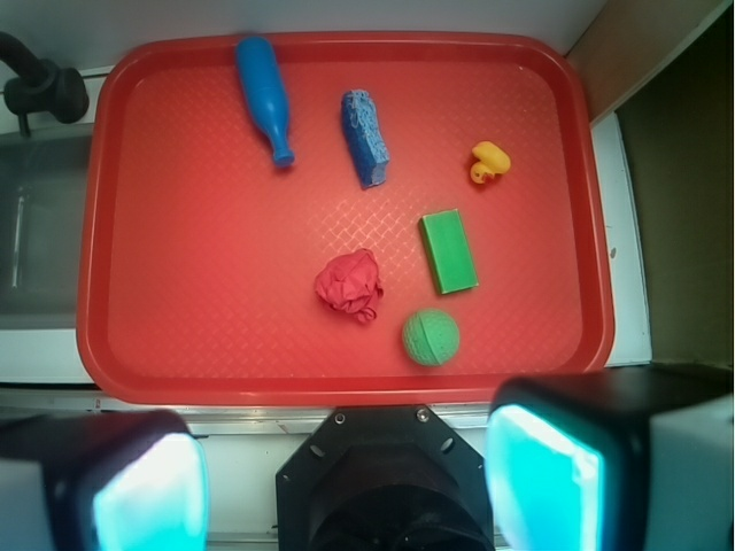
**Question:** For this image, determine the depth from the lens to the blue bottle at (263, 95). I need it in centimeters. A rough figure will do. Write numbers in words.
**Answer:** twenty-nine centimetres

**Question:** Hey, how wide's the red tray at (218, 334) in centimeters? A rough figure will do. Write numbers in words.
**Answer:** forty-one centimetres

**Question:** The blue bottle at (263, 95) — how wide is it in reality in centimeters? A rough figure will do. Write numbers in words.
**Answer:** three centimetres

